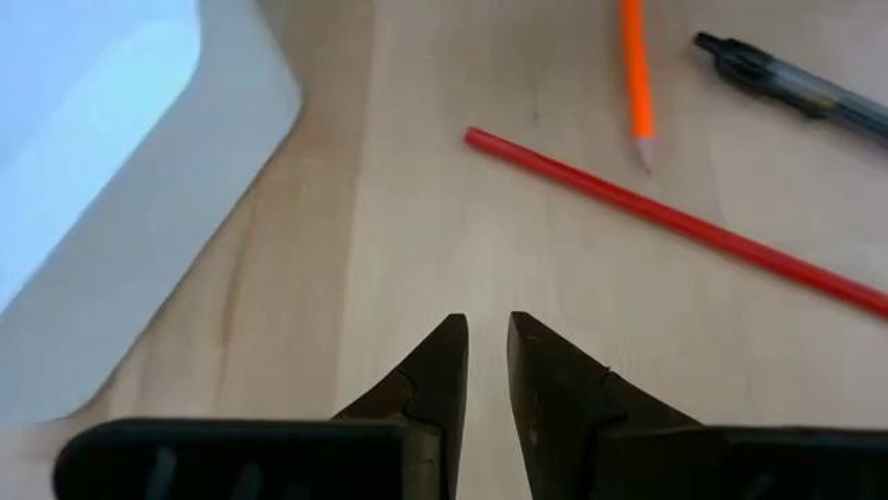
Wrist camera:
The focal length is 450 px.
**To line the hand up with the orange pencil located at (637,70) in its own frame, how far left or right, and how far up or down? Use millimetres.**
Right: 67 mm, up: 64 mm

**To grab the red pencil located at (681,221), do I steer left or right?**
Right

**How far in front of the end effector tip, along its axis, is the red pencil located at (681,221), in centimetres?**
6 cm

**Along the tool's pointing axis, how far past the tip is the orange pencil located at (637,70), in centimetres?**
10 cm

